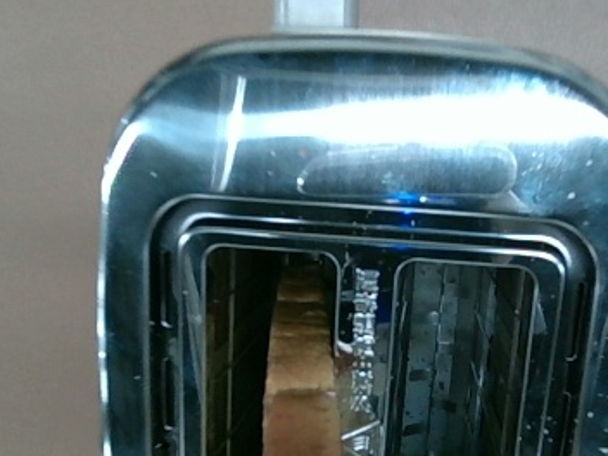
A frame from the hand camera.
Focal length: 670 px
What's the camera's distance to the surface at (38,353)?
[A] 40 cm [B] 126 cm [C] 86 cm [D] 58 cm
Answer: [A]
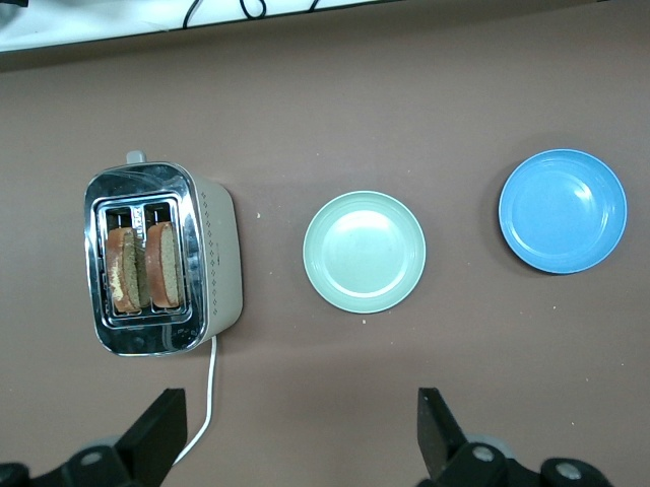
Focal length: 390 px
What's the camera's distance to the surface at (348,451)?
[A] 132 cm [B] 66 cm
Answer: [B]
